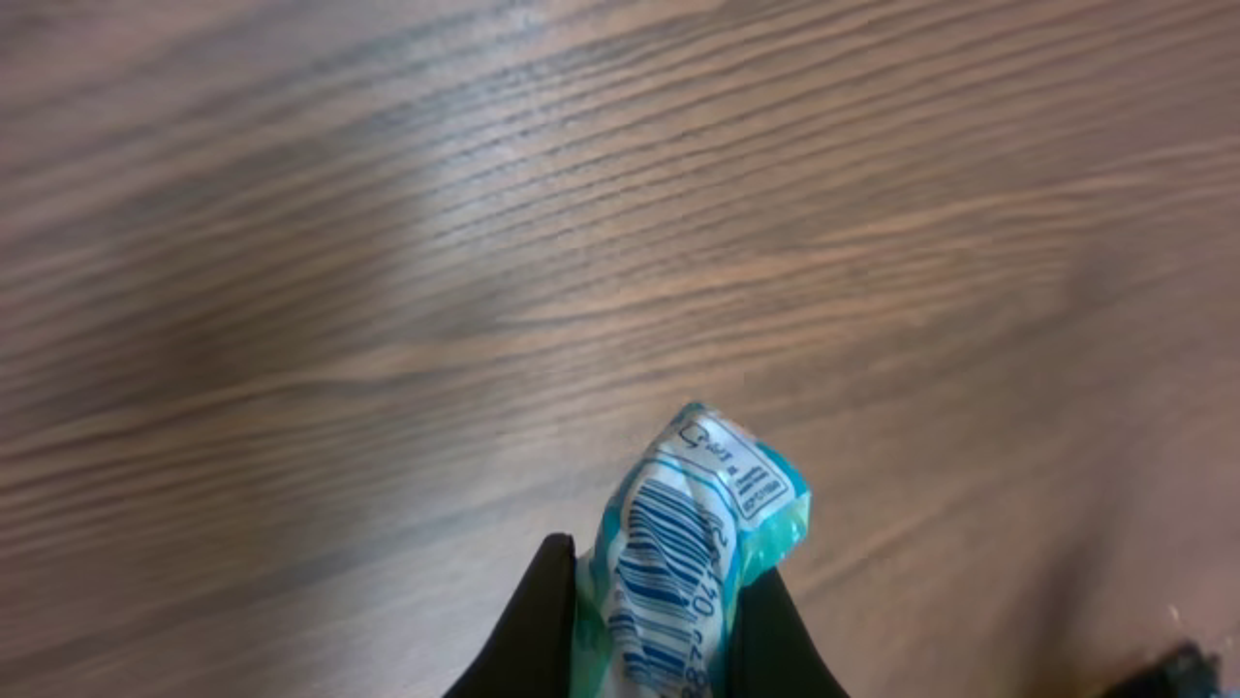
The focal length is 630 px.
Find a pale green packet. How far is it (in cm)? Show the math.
Pixel: (704, 524)
Endpoints: (599, 532), (738, 601)
Size in pixels = sqrt((738 - 599)**2 + (601 - 532)**2) = 155 px
Physical size ~ 1.7 cm
Distance = focal length * physical size / size in pixels = 630 * 1.7 / 155 = 6.9 cm
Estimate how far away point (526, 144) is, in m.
0.23
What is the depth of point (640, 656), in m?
0.07
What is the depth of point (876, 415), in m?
0.32
